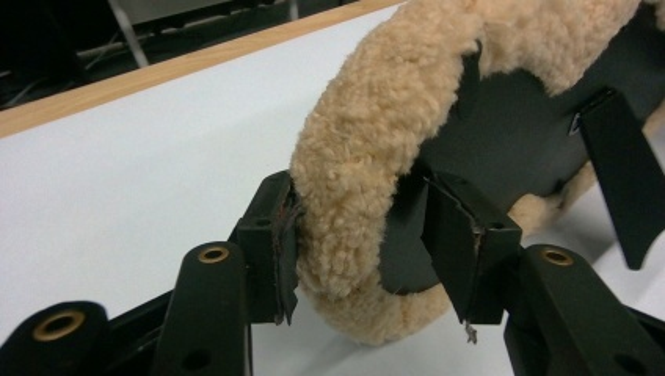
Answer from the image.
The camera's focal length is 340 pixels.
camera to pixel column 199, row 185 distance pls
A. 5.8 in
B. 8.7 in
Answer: B. 8.7 in
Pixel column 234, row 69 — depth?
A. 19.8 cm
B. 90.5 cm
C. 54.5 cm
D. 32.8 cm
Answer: D. 32.8 cm
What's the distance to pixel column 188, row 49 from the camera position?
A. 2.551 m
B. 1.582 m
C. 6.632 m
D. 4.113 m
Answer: B. 1.582 m
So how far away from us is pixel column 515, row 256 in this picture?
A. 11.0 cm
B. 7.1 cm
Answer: B. 7.1 cm
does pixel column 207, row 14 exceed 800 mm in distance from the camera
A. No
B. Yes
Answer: B. Yes
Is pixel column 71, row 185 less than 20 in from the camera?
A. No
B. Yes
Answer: B. Yes
